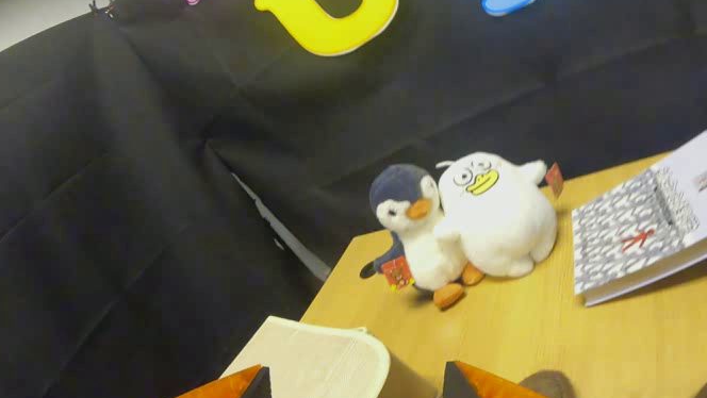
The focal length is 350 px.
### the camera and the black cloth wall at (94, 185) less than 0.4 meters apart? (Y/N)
N

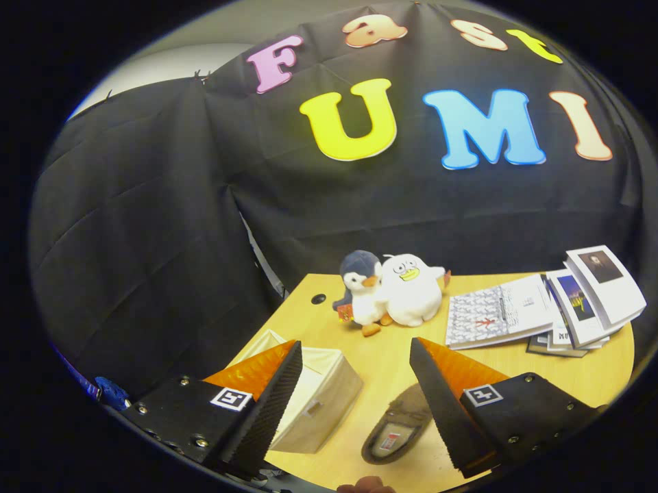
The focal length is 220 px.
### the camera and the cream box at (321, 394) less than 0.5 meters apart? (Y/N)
Y

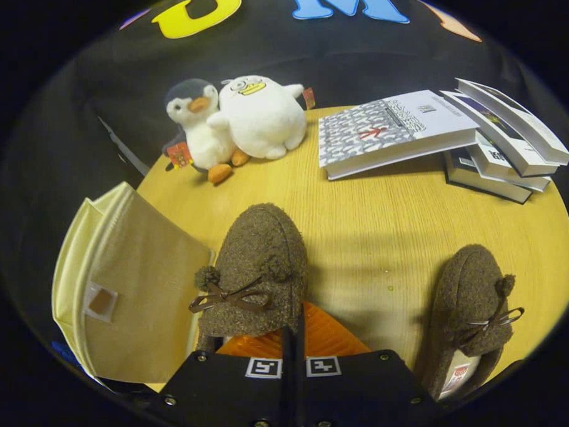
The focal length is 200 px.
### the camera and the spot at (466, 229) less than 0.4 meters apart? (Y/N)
Y

